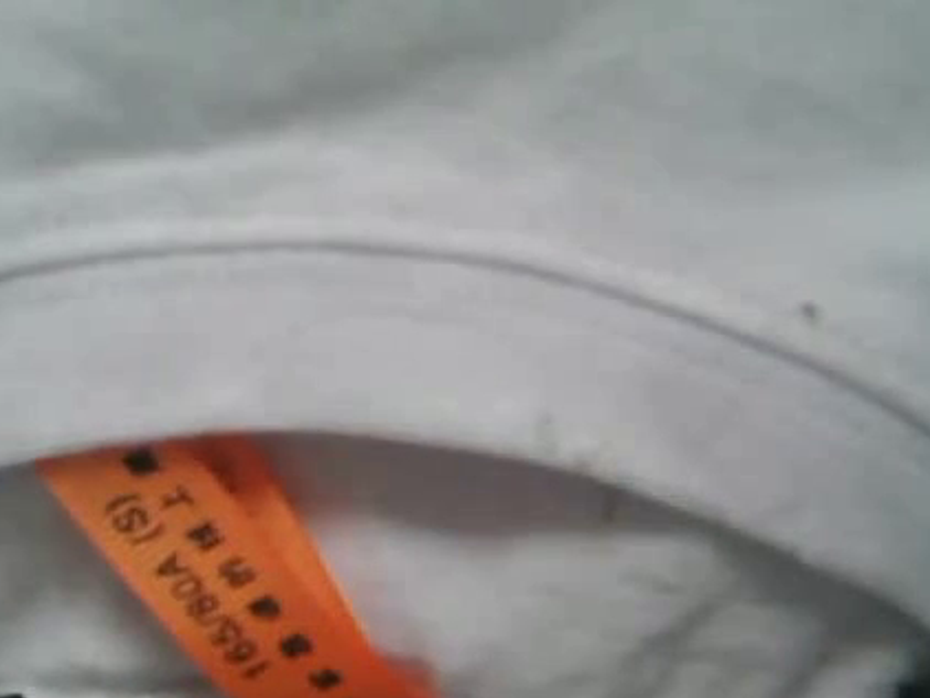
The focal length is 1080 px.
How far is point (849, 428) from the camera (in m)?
0.104
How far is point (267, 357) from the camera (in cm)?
10.2
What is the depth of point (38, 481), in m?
0.112
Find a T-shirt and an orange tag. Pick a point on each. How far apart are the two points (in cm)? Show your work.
T-shirt: at (690, 362), depth ~ 10.3 cm
Orange tag: at (190, 518), depth ~ 10.6 cm
Offset across the image ~ 5.0 cm
Depth offset = 10.6 - 10.3 = 0.3 cm
Distance = sqrt(offset across the image**2 + depth offset**2) = sqrt(5.0**2 + 0.3**2) = 5.0 cm
